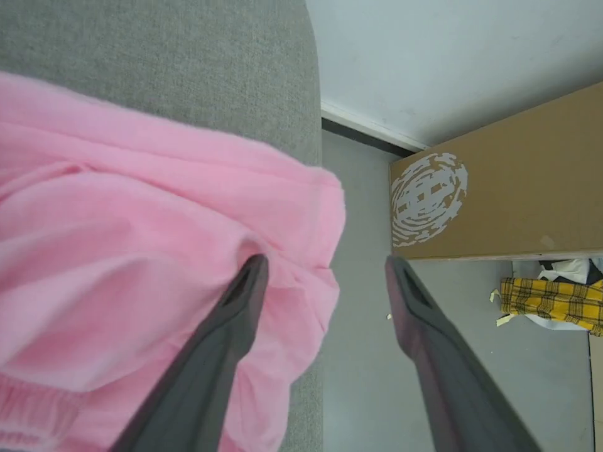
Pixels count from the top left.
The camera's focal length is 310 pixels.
Query: In the actual world, the brown cardboard box at pixel 554,169 is how far from point 531,121?
Result: 9.1 cm.
Query: Estimate depth: the brown cardboard box at pixel 554,169.
Result: 43.5 cm.
Query: Can you tell how far point 504,139 is from the camera?
Result: 50.5 cm.
Query: Camera-to-point 531,121 range?
Result: 46.7 cm.
